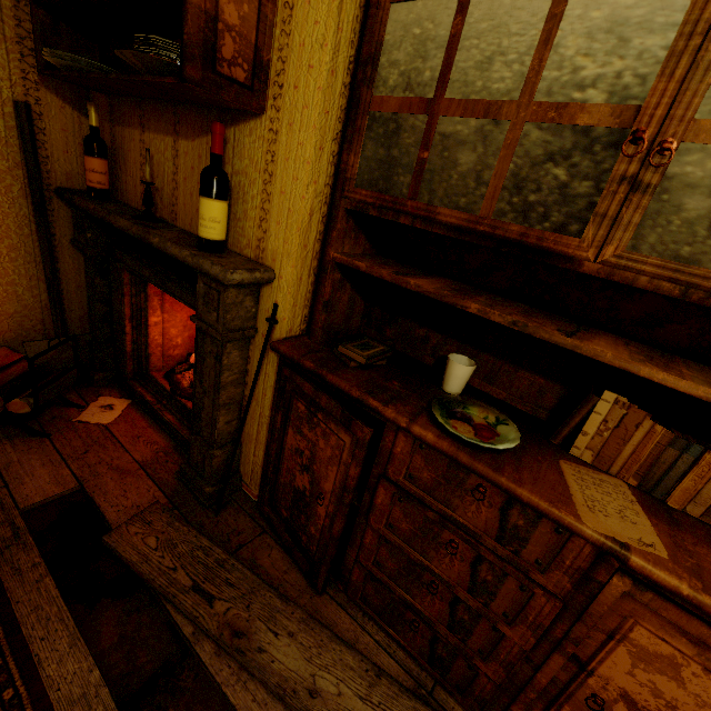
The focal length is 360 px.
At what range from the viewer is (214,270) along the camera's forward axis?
4.33 ft

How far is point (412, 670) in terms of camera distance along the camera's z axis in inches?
53.7

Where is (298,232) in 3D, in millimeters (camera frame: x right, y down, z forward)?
(-218, -468, 1354)

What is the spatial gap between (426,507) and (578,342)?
0.70 metres

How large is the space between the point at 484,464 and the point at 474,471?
0.04m

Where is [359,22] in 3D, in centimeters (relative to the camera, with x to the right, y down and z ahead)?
(1, -110, 118)

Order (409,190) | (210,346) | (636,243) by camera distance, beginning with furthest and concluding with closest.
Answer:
(210,346), (409,190), (636,243)

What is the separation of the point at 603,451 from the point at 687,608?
1.38 feet

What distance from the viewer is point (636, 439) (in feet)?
3.56

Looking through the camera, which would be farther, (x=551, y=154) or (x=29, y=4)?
(x=29, y=4)

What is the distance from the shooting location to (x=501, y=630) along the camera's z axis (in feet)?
3.65

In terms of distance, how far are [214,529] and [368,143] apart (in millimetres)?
1784

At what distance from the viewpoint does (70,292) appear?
2.42m

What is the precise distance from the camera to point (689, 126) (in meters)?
0.76

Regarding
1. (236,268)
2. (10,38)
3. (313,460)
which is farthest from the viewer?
(10,38)

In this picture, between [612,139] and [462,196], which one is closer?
[612,139]

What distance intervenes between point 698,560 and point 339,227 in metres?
1.45

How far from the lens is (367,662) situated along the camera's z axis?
1.32 meters

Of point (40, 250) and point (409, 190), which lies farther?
point (40, 250)

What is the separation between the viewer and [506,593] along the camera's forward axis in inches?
43.0

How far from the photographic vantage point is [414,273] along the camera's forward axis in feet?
4.52

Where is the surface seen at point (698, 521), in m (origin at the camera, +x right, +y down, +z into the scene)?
(0.98, 0.48, 1.02)

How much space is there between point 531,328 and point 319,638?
1362mm
